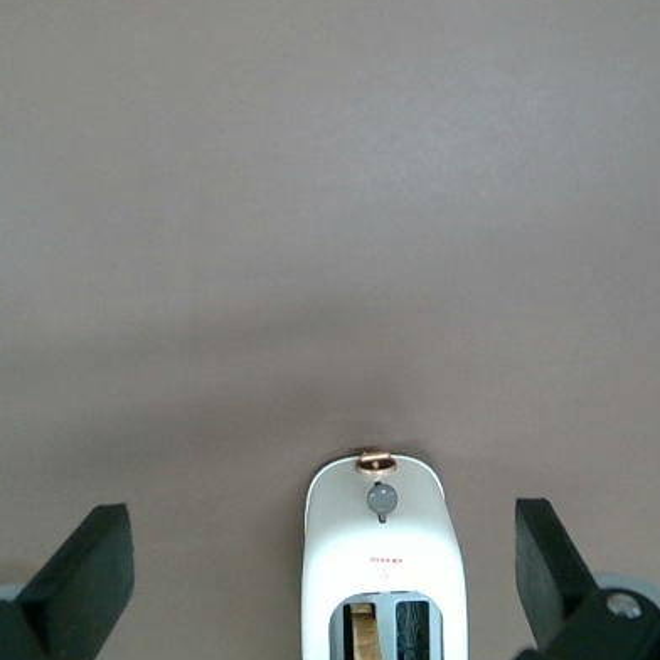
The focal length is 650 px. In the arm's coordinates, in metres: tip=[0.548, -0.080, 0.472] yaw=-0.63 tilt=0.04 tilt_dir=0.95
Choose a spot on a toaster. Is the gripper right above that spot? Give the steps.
Toaster: at (384, 558)
Going straight down, the gripper lands at: (352, 298)
Gap right in the image ~ 0.024 m
Gap up in the image ~ -0.188 m
Image right, in the arm's axes = (cos(yaw), sin(yaw)) = (cos(-0.63), sin(-0.63)) = (0.808, -0.589)
Image up, in the arm's axes = (-sin(yaw), cos(yaw)) = (0.589, 0.808)
Move = gap right * image right + gap up * image up = 0.024 * (0.808, -0.589) + (-0.188) * (0.589, 0.808) = (-0.091, -0.166) m
New position = tip + move = (0.548, -0.080) + (-0.091, -0.166) = (0.457, -0.246) m
Distance to move = sqrt((-0.091)**2 + (-0.166)**2) = 0.189 m
Lined up (within 0.02 m)? 0.189 >= 0.02, so no
